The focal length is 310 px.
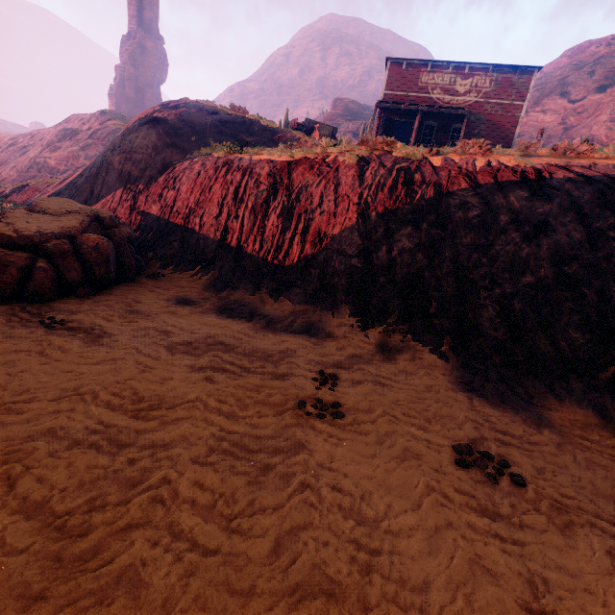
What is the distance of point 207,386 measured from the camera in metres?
4.68

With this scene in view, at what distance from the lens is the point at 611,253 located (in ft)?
24.9

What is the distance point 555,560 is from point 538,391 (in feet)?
13.3

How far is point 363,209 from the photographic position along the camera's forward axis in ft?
31.3

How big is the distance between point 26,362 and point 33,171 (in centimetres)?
4938

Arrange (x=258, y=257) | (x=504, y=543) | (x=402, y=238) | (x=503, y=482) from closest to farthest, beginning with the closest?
1. (x=504, y=543)
2. (x=503, y=482)
3. (x=402, y=238)
4. (x=258, y=257)

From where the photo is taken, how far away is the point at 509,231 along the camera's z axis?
8.24m

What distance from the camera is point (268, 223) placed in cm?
1041

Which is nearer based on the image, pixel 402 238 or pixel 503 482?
pixel 503 482

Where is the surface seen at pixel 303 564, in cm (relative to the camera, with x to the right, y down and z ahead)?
(-4, 208, 249)

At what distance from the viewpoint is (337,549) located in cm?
266

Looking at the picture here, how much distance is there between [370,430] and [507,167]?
968cm

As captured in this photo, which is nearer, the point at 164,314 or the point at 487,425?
the point at 487,425

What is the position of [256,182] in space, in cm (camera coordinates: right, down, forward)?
(-182, -444, 1090)

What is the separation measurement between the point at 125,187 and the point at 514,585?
17.8 meters

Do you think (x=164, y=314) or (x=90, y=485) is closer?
(x=90, y=485)

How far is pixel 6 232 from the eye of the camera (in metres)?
6.46

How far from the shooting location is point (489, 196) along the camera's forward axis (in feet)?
28.9

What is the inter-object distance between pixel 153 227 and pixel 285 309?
7.78 meters

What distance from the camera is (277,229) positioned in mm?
10312

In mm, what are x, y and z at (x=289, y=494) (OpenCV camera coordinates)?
(-179, 1884, 3100)

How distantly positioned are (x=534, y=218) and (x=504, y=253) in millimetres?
1378

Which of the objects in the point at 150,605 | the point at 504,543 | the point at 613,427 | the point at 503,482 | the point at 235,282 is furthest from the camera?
the point at 235,282
